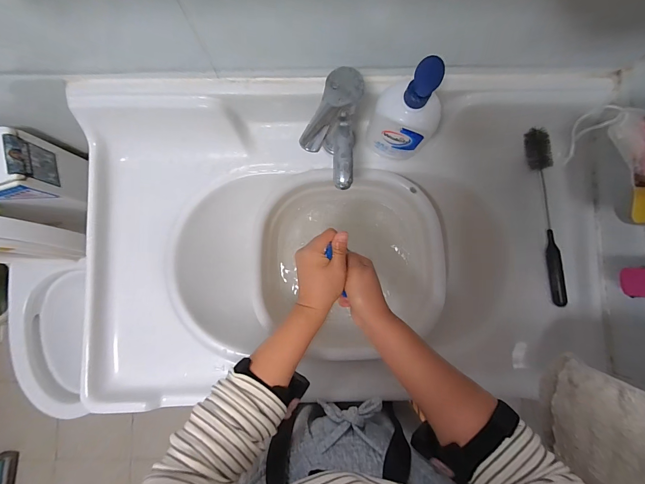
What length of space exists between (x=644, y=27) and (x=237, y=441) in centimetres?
67.4

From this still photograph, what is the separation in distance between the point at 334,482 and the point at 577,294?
1.561 feet

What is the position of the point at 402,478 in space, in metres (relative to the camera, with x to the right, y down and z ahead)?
(0.091, 0.271, 0.354)

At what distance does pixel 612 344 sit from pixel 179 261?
2.314 feet

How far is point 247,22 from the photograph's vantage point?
36.2 cm

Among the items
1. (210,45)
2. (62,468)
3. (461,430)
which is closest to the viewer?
(461,430)

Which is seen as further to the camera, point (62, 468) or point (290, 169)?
point (62, 468)

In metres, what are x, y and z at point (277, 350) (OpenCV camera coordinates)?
(-0.051, 0.124, 0.353)

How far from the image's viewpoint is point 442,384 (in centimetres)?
33.3

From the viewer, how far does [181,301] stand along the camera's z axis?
1.719 ft

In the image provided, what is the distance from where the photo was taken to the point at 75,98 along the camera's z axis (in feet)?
1.504

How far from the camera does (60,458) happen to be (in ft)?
4.111

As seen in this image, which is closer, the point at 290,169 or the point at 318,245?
the point at 318,245

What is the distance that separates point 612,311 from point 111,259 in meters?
0.797

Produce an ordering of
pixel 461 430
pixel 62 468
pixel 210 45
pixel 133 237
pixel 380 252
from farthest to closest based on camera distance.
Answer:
pixel 62 468, pixel 380 252, pixel 133 237, pixel 210 45, pixel 461 430

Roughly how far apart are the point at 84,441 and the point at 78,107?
1466 millimetres

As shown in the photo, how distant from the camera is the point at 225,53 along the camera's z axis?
404 millimetres

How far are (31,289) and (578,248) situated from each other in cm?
132.9

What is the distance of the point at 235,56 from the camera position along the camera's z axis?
0.410 metres

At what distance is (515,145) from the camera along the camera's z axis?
0.524m

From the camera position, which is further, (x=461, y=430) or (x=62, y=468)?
(x=62, y=468)

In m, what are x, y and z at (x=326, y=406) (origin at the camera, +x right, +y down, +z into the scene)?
(0.006, 0.248, 0.464)

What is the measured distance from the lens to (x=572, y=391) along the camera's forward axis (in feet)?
1.265
